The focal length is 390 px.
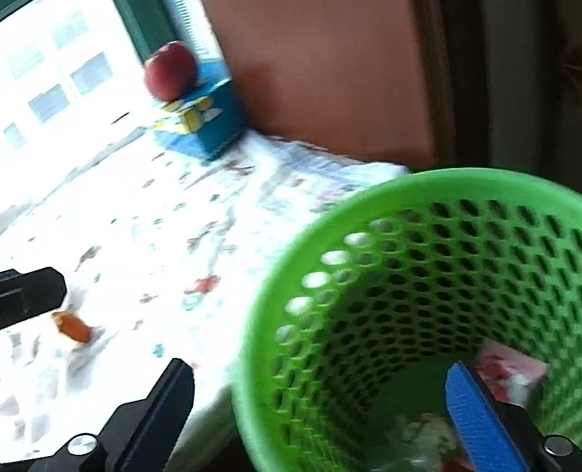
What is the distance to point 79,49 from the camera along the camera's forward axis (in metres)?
0.734

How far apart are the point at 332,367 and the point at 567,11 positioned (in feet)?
1.735

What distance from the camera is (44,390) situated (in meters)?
0.337

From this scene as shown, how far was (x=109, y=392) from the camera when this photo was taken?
0.302m

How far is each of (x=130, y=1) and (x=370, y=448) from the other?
943mm

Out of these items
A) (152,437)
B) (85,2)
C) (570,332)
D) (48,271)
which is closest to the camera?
(152,437)

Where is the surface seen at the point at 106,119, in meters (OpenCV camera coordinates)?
(-0.445, -0.284, 0.845)

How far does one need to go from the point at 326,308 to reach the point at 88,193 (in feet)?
1.788

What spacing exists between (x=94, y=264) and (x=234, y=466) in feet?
1.032

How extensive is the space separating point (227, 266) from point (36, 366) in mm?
231

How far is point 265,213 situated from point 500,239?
22.7 centimetres

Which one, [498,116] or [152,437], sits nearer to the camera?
[152,437]

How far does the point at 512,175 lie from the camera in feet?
0.848

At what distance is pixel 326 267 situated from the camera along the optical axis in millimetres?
281

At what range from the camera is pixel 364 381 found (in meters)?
0.368

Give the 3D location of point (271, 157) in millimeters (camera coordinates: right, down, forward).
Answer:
(-25, -96, 474)

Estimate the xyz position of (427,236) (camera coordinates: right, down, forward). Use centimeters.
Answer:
(11.0, 0.0, 30.5)

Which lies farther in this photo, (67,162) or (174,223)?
(67,162)

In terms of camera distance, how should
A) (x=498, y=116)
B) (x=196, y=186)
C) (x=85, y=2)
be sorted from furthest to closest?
(x=85, y=2) > (x=196, y=186) > (x=498, y=116)

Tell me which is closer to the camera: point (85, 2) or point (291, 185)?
point (291, 185)

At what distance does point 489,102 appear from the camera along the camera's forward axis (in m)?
0.332

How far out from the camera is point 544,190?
241 mm

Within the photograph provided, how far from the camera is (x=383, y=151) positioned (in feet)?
1.244
